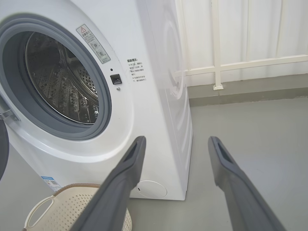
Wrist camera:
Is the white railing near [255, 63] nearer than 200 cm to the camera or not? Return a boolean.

true

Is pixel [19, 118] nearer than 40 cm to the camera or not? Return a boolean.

false

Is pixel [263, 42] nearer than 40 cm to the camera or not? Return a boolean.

false

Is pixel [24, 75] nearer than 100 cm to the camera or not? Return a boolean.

true

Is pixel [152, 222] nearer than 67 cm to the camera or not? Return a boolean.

true

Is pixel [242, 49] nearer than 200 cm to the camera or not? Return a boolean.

true

